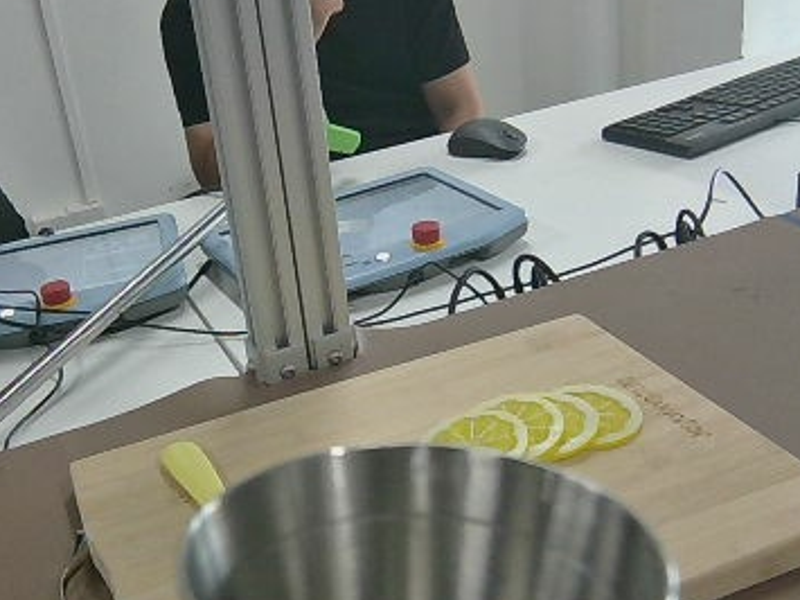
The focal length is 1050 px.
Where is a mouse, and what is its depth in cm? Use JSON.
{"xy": [487, 138], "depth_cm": 133.8}
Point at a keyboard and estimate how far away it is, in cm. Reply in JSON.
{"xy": [762, 98], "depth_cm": 135.5}
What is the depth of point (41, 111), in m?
2.43
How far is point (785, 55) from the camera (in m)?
1.57
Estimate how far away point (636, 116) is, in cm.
135.7
